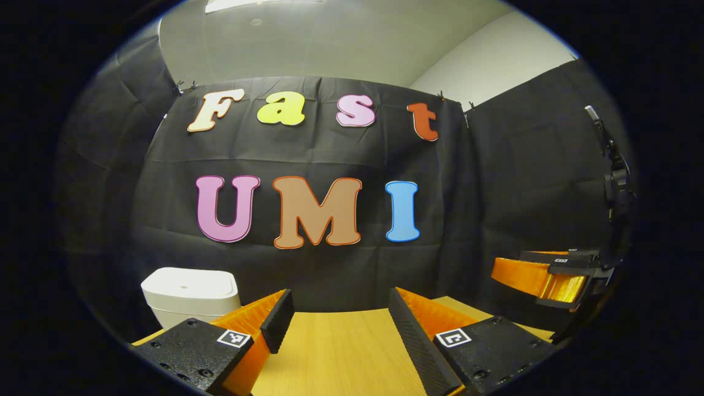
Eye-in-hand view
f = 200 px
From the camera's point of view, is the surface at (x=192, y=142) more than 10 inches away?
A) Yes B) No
A) Yes
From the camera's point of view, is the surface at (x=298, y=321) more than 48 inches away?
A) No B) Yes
A) No
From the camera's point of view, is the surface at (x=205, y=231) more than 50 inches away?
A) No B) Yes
A) No
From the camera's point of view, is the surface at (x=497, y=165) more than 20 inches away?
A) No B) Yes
B) Yes
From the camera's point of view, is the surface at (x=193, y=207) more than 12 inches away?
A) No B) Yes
B) Yes
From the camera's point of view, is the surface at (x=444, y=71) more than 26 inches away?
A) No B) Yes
B) Yes
